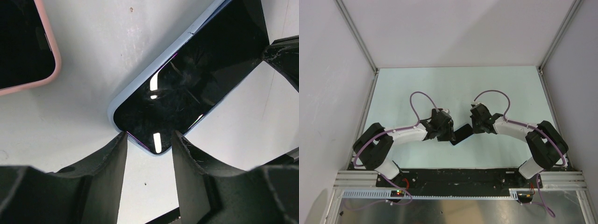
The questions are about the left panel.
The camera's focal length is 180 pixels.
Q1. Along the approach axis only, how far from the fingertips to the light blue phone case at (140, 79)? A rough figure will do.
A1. 3 cm

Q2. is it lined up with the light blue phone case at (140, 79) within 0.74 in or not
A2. No

